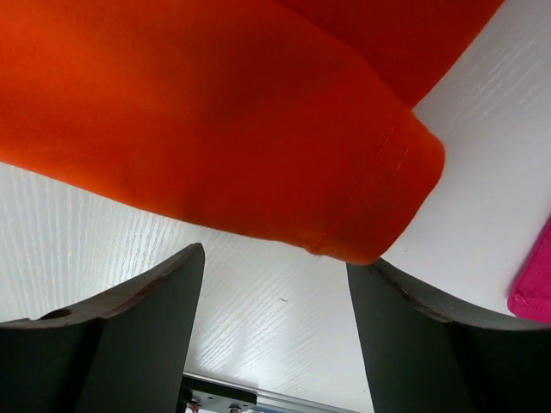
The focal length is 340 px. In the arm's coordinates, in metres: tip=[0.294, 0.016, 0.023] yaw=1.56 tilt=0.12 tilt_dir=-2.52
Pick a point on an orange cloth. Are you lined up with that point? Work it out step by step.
Orange cloth: pixel (230, 115)
Going straight down, the gripper lands at: (275, 227)
Gap right in the image ≈ -0.014 m
Gap up in the image ≈ 0.064 m
Image right, in the arm's axes = (cos(yaw), sin(yaw)) = (cos(1.56), sin(1.56)) = (0.011, 1.000)
Image up, in the arm's axes = (-sin(yaw), cos(yaw)) = (-1.000, 0.011)
Move = gap right × image right + gap up × image up = -0.014 × (0.011, 1.000) + 0.064 × (-1.000, 0.011) = (-0.064, -0.013) m
Goal = tip + move = (0.294, 0.016) + (-0.064, -0.013) = (0.230, 0.003) m
Length of the move = √((-0.064)² + (-0.013)²) = 0.065 m
Lined up (within 0.02 m)? 0.065 ≥ 0.02, so no
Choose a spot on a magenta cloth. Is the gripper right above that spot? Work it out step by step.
Magenta cloth: pixel (529, 303)
Going straight down, the gripper lands at: (275, 227)
Gap right in the image ≈ 0.129 m
Gap up in the image ≈ -0.037 m
Image right, in the arm's axes = (cos(yaw), sin(yaw)) = (cos(1.56), sin(1.56)) = (0.011, 1.000)
Image up, in the arm's axes = (-sin(yaw), cos(yaw)) = (-1.000, 0.011)
Move = gap right × image right + gap up × image up = 0.129 × (0.011, 1.000) + (-0.037) × (-1.000, 0.011) = (0.038, 0.129) m
Goal = tip + move = (0.294, 0.016) + (0.038, 0.129) = (0.332, 0.145) m
Length of the move = √(0.038² + 0.129²) = 0.134 m
Lined up (within 0.02 m)? 0.134 ≥ 0.02, so no
